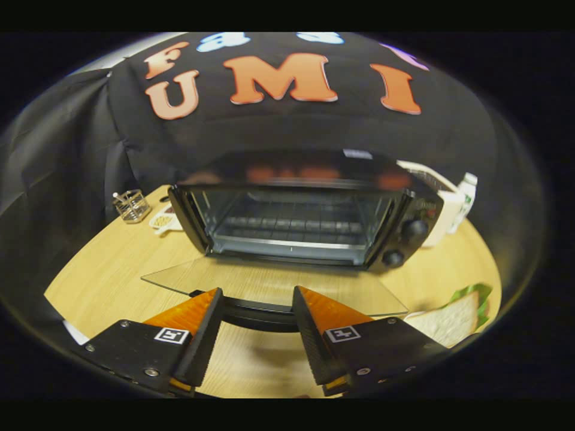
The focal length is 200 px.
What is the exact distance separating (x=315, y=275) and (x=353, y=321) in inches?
9.01

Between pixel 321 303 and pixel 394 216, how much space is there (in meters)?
0.152

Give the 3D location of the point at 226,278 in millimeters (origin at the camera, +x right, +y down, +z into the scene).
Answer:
(-102, 124, 308)

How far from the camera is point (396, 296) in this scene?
257 mm

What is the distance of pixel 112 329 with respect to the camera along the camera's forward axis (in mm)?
47

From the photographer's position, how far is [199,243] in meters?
0.296

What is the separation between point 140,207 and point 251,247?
49.5 cm

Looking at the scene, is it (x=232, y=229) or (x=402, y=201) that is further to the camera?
(x=232, y=229)

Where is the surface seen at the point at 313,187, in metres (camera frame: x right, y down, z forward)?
(0.030, -0.037, 0.220)

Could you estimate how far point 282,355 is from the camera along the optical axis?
188 mm

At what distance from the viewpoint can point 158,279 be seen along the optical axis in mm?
300

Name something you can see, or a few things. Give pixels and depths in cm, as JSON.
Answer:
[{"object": "table", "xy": [110, 269], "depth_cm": 31.1}]

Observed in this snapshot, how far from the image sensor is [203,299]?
113mm

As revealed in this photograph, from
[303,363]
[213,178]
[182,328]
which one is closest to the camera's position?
[182,328]

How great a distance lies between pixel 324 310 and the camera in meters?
0.101

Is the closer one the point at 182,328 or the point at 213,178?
the point at 182,328

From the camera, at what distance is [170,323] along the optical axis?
2.95 inches

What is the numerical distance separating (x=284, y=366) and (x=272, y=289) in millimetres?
142
